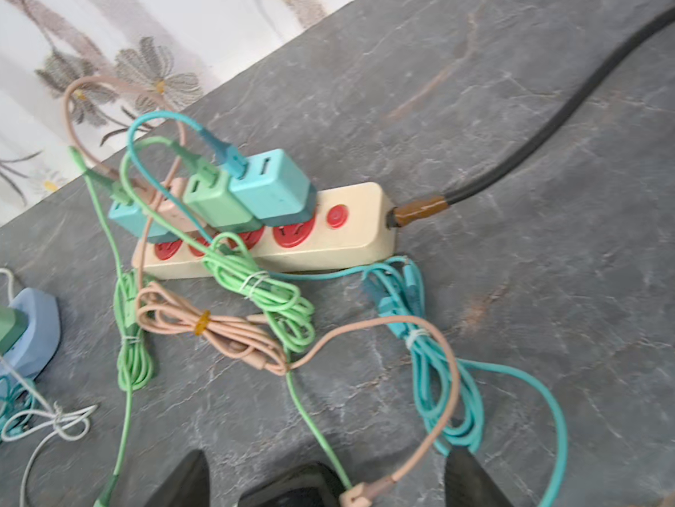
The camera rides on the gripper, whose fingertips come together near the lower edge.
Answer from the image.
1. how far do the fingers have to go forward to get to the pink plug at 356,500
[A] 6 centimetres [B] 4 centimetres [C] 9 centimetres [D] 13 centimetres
A
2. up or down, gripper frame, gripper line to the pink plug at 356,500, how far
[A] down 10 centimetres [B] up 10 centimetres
A
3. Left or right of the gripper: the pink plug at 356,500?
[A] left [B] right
B
